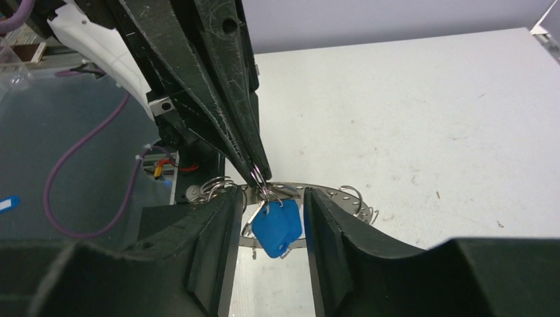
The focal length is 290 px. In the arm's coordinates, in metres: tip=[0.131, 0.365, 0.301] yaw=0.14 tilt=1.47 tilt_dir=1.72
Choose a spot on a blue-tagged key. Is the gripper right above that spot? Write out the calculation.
Blue-tagged key: at (277, 224)
Where the gripper would land: (272, 197)
Error right in the image ≈ 0.003 m
Error up in the image ≈ -0.016 m
Image right, in the arm's axes = (cos(yaw), sin(yaw)) = (cos(0.14), sin(0.14)) = (0.990, 0.140)
Image up, in the arm's axes = (-sin(yaw), cos(yaw)) = (-0.140, 0.990)
Move = error right × image right + error up × image up = 0.003 × (0.990, 0.140) + (-0.016) × (-0.140, 0.990) = (0.005, -0.015) m
Target = tip + move = (0.131, 0.365) + (0.005, -0.015) = (0.136, 0.350) m
Length of the move = √(0.005² + (-0.015)²) = 0.016 m
Lined up (within 0.02 m)? 0.016 < 0.02, so yes
